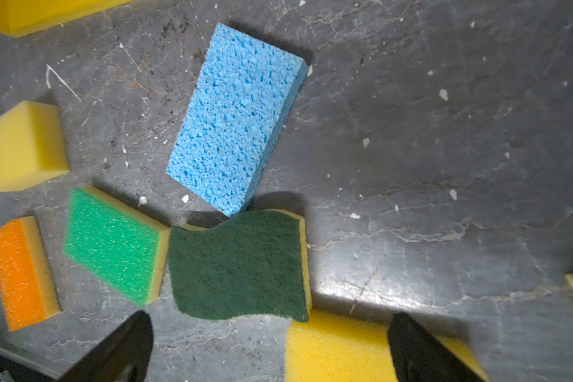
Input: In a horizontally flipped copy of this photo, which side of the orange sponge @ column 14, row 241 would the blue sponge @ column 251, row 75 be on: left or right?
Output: left
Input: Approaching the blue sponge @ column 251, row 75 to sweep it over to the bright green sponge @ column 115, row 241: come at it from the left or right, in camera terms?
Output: right
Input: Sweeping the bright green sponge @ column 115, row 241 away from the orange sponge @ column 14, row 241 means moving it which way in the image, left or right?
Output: right
